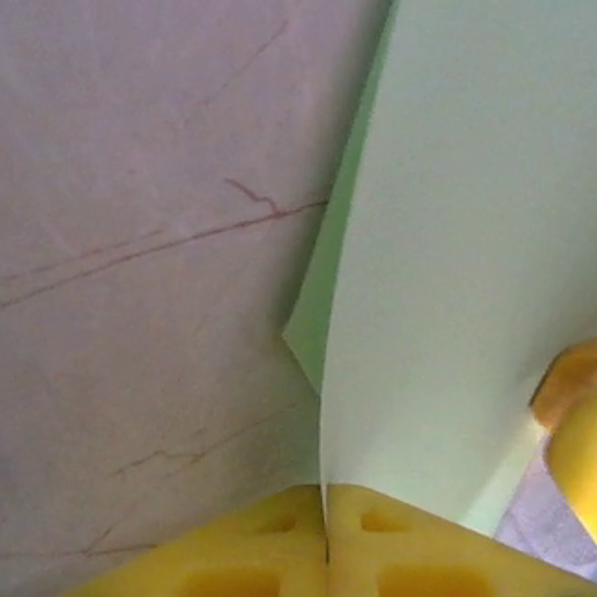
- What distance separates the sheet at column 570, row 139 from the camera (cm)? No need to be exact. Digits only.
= 10
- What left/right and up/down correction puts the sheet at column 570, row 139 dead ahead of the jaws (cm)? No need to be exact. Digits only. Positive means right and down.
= 3, -4
